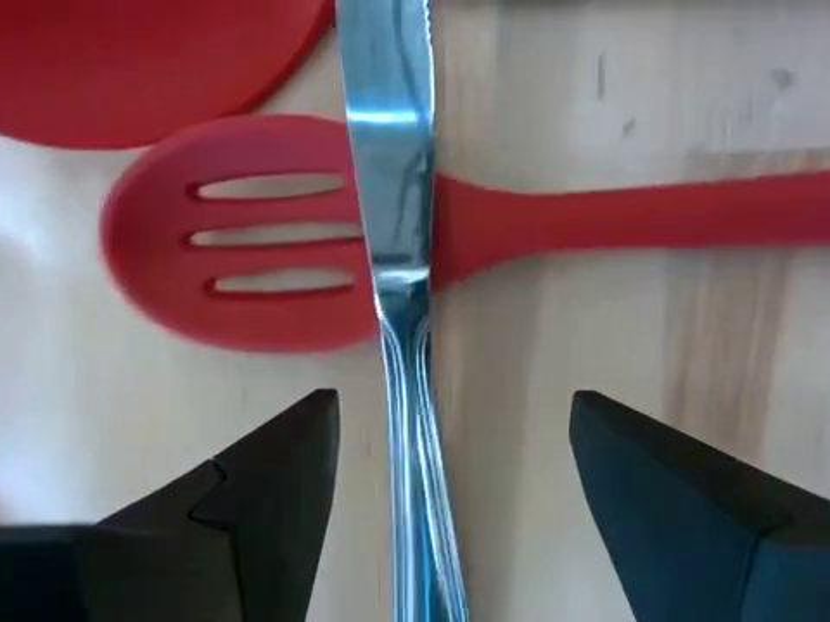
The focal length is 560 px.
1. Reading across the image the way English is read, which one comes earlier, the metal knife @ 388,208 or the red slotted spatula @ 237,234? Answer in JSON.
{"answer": "the red slotted spatula"}
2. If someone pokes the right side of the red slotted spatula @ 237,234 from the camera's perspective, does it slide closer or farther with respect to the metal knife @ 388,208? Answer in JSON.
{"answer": "farther"}
